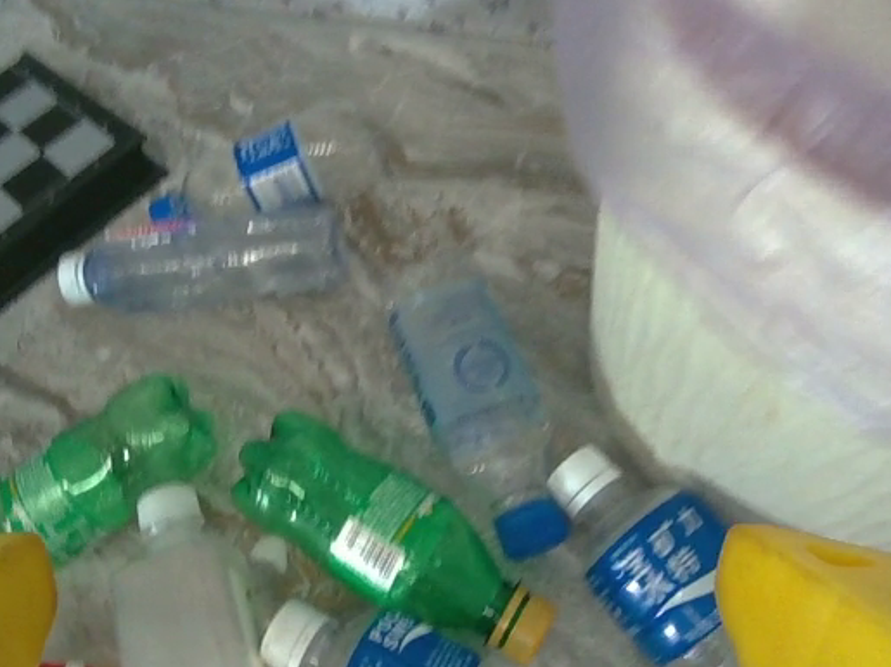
(1) Which way, right or left, should you tell someone standing behind the camera and facing the same way to turn so the white-capped bottle at [647, 541] is straight ahead?
A: left
B: right
Solution: B
(2) If the blue-labelled bottle at [467, 368] and the white-capped bottle at [647, 541] traded places in a tray, with the blue-labelled bottle at [467, 368] moving to where the white-capped bottle at [647, 541] is, which way in the image would the blue-labelled bottle at [467, 368] move, left or right?
A: left
B: right
Solution: B
